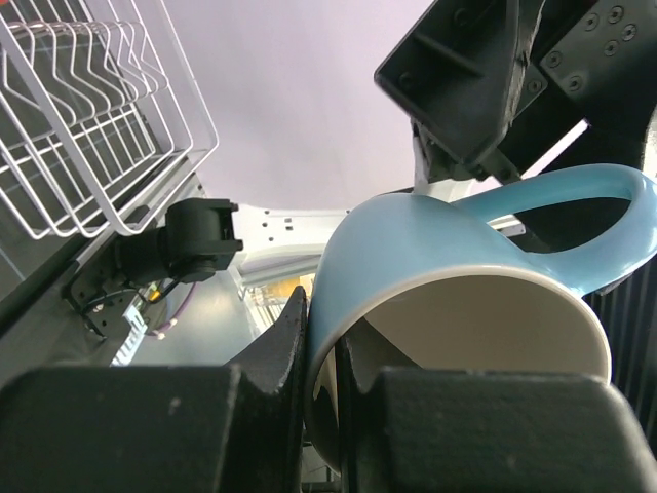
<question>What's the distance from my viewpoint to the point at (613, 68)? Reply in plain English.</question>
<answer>The camera's distance to the point at (613, 68) comes out to 6.8 inches.</answer>
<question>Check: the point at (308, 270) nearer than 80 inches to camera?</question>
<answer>Yes</answer>
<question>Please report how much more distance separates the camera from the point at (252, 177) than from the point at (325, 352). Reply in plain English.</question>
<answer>From the viewpoint, the point at (252, 177) is farther than the point at (325, 352) by approximately 25.5 inches.</answer>
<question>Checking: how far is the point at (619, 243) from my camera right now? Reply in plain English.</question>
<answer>From the look of it, the point at (619, 243) is 3.9 inches from the camera.</answer>
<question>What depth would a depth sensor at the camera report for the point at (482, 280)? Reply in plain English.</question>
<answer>The image puts the point at (482, 280) at a depth of 5.6 inches.</answer>
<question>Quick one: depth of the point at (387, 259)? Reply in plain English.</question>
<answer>The point at (387, 259) appears at a camera distance of 4.0 inches.</answer>
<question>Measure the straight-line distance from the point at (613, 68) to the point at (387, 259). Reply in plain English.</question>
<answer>The Euclidean distance from the point at (613, 68) to the point at (387, 259) measures 6.1 inches.</answer>
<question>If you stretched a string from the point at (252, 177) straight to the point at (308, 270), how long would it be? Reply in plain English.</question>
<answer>The real-world distance between the point at (252, 177) and the point at (308, 270) is approximately 8.9 inches.</answer>
